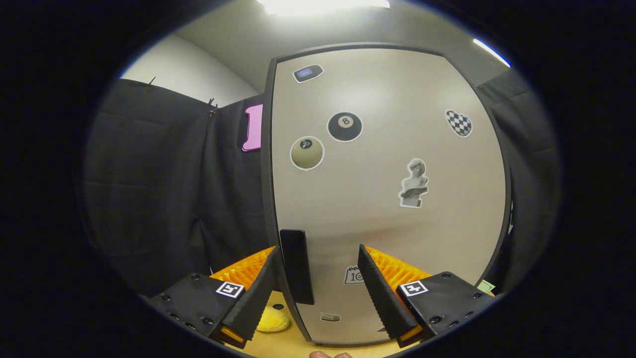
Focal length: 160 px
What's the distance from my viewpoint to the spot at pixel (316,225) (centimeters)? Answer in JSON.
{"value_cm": 19.8}
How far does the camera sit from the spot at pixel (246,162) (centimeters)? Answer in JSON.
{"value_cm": 83.6}
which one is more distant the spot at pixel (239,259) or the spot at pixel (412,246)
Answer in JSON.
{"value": "spot at pixel (239,259)"}
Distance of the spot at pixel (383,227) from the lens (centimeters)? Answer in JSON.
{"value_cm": 17.8}
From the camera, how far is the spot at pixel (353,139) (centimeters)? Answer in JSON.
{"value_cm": 19.1}
